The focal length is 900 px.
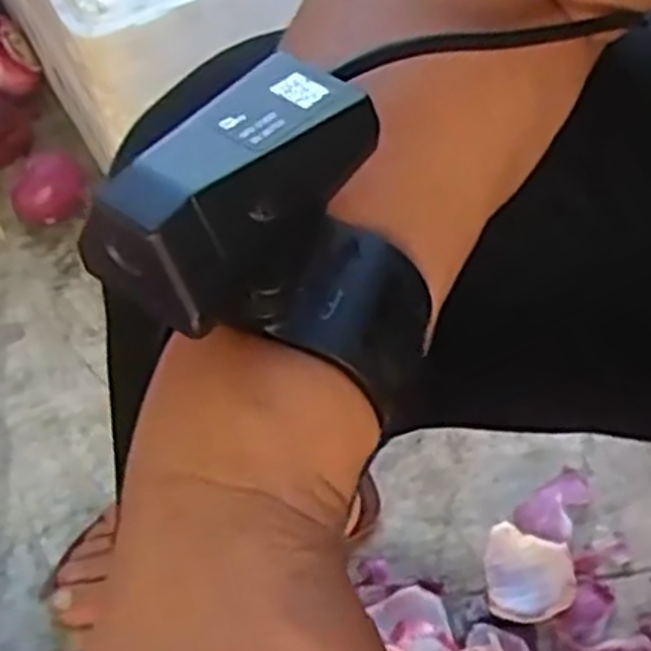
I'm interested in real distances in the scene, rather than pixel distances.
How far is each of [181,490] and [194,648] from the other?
0.03 metres

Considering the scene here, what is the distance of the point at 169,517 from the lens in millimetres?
191

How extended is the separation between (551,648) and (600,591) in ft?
0.20

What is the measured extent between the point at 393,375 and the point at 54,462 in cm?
59.9

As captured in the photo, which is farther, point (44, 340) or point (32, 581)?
point (44, 340)

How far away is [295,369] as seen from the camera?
7.99 inches

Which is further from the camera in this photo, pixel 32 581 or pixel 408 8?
pixel 32 581

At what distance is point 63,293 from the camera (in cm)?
83.3

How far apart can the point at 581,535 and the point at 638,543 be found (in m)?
0.05

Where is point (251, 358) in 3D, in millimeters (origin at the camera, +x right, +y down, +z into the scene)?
(-17, 7, 204)

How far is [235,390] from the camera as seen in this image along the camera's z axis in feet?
0.66

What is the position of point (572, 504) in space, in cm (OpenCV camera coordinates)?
(19.7, 14.1, 73.2)

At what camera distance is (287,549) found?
0.19m

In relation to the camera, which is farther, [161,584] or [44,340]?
[44,340]

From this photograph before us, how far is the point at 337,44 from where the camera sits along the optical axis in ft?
0.84

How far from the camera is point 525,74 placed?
25.5 centimetres

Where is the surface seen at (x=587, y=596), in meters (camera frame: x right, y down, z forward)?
(0.197, 0.202, 0.698)

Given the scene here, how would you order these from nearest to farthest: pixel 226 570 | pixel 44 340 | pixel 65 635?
pixel 226 570 → pixel 65 635 → pixel 44 340

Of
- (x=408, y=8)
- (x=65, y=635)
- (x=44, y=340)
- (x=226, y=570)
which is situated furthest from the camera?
(x=44, y=340)

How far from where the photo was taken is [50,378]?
0.79m

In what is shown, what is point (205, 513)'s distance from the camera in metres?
0.19

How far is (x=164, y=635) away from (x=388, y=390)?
73 millimetres

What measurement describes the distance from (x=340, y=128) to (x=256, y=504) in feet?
0.28
